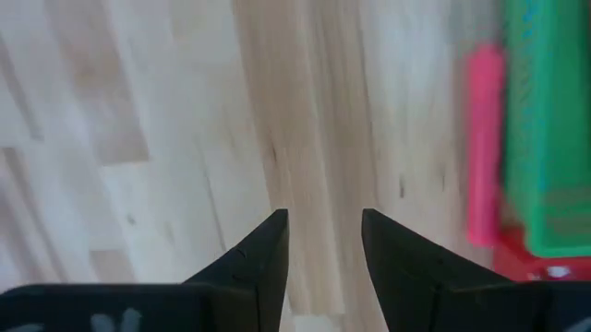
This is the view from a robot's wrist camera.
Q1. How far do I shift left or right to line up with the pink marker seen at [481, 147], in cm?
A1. 9.7 centimeters right

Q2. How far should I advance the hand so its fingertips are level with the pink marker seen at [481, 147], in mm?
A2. 71 millimeters

